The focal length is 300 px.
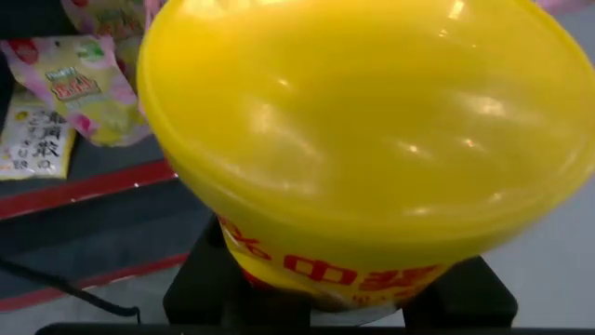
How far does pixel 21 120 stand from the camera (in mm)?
596

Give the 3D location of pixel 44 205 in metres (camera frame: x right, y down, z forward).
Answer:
(-0.478, 0.071, 0.573)

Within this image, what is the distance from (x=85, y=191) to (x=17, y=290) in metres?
0.544

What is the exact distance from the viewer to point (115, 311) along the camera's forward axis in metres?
0.862

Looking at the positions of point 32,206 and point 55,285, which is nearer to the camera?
point 32,206

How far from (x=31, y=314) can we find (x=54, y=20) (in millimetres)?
808

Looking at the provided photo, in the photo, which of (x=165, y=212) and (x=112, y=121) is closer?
(x=112, y=121)

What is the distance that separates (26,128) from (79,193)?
16.4 centimetres

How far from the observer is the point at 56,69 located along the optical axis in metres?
0.480

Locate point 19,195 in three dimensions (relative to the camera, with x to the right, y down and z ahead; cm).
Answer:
(-51.2, 5.2, 56.0)

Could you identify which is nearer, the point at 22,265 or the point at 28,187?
the point at 28,187

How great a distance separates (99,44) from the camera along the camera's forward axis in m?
0.468

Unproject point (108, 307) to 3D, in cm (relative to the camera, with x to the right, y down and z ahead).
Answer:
(-53.6, 39.7, 86.2)

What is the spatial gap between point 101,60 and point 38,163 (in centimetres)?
25.1

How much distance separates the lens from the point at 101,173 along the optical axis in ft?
1.882

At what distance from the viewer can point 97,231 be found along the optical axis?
3.014 feet

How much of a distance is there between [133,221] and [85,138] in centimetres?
40.2

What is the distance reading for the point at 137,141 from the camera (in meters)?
0.601

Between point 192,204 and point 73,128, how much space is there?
0.417 meters

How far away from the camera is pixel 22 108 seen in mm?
611

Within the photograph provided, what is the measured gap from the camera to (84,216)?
93.6 centimetres
